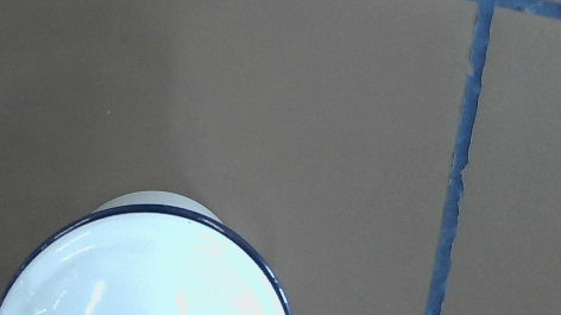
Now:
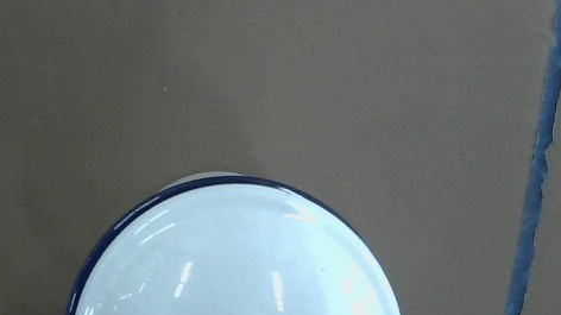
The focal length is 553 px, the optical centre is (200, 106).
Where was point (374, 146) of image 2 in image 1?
[304, 167]
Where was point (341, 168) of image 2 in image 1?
[273, 187]
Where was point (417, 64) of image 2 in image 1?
[344, 91]
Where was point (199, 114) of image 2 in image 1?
[140, 136]
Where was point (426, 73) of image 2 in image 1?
[352, 99]
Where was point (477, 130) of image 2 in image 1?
[398, 152]
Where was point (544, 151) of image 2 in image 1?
[461, 171]
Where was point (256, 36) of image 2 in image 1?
[194, 63]
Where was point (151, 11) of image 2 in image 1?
[96, 38]
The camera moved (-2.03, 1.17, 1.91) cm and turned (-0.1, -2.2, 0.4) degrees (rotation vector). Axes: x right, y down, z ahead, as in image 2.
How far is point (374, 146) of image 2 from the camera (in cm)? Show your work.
Same point in image 1: (304, 167)
Lens distortion: small
Without the rotation = (304, 167) rotated by (0.1, 2.2, -0.4) degrees = (327, 166)
Parallax in x = 327 − 374 = -47 px
Pixels from centre = 327 − 200 = 127 px
Depth = (focal length × move right − pixels from centre × move ahead) ÷ parallax = (553 × (-2.03) − 127 × 1.91) ÷ (-47) = (-1122.59 − 242.57) ÷ (-47) = -1365.16 ÷ (-47) = 29.0 cm
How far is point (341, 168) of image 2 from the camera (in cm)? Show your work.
Same point in image 1: (273, 187)
Lens distortion: small
Without the rotation = (273, 187) rotated by (0.1, 2.2, -0.4) degrees = (295, 186)
Parallax in x = 295 − 341 = -46 px
Pixels from centre = 295 − 200 = 95 px
Depth = (focal length × move right − pixels from centre × move ahead) ÷ parallax = (553 × (-2.03) − 95 × 1.91) ÷ (-46) = (-1122.59 − 181.45) ÷ (-46) = -1304.04 ÷ (-46) = 28.3 cm
